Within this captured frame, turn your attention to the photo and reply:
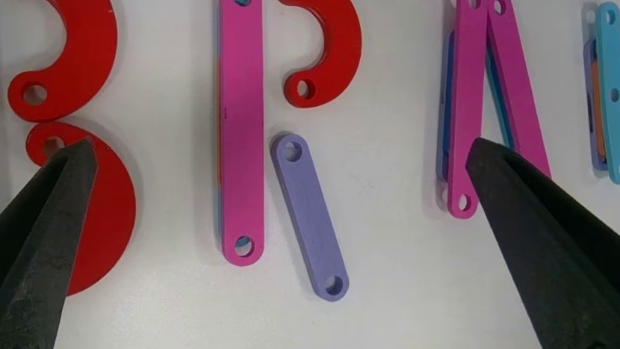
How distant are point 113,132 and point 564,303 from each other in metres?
0.173

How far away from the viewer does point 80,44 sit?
184mm

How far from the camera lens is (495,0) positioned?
29.3 centimetres

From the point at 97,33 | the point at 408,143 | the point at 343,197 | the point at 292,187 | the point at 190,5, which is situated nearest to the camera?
the point at 97,33

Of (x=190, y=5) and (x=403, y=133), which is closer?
(x=190, y=5)

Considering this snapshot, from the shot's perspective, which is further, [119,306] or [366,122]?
[366,122]

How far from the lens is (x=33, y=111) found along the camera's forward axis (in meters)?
0.176

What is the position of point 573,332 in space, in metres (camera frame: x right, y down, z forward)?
(0.046, 0.028, 0.090)

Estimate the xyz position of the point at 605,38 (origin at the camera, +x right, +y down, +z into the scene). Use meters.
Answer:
(0.192, -0.089, 0.341)

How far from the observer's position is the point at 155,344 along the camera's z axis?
0.210 m

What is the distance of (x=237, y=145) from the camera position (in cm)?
21.6

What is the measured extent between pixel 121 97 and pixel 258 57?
64mm

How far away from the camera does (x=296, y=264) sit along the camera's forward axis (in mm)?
244

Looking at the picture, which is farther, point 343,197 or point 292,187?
point 343,197

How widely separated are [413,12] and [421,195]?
0.335ft

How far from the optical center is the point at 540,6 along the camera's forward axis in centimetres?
32.6

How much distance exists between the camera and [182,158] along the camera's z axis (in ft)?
0.702

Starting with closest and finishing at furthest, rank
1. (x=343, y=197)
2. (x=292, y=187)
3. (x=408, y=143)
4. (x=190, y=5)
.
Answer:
(x=190, y=5), (x=292, y=187), (x=343, y=197), (x=408, y=143)

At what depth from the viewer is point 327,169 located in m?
0.251

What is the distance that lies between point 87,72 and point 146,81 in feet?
0.087

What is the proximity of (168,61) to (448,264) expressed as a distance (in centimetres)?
19.5

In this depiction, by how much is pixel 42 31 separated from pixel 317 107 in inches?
5.18

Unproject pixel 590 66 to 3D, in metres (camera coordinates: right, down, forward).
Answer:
(0.187, -0.073, 0.348)
